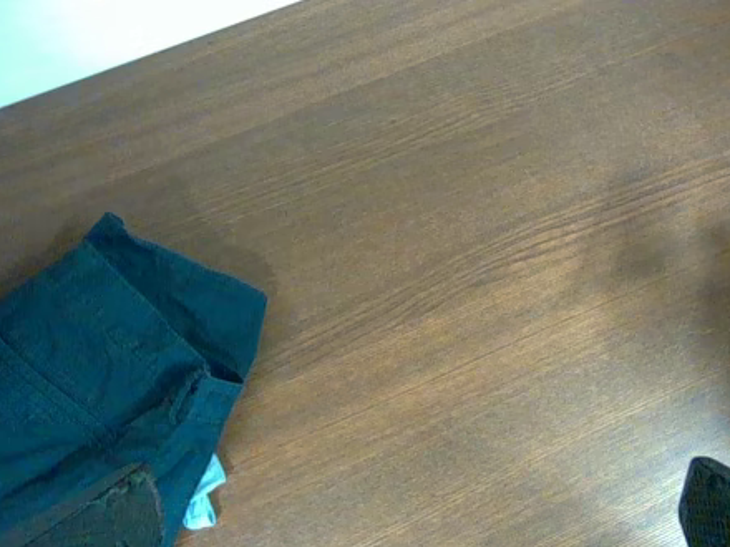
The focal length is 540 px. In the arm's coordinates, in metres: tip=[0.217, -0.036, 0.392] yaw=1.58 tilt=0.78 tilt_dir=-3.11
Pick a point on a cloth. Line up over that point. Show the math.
Cloth: pixel (85, 382)
Where the gripper would land: (431, 483)
Gap right in the image ≈ -0.284 m
Gap up in the image ≈ 0.077 m
Image right, in the arm's axes = (cos(yaw), sin(yaw)) = (cos(1.58), sin(1.58)) = (-0.009, 1.000)
Image up, in the arm's axes = (-sin(yaw), cos(yaw)) = (-1.000, -0.009)
Move = gap right × image right + gap up × image up = -0.284 × (-0.009, 1.000) + 0.077 × (-1.000, -0.009) = (-0.074, -0.285) m
Target = tip + move = (0.217, -0.036) + (-0.074, -0.285) = (0.143, -0.321) m
Length of the move = √((-0.074)² + (-0.285)²) = 0.294 m
Lined up before the move (within 0.02 m)? 0.294 ≥ 0.02, so no
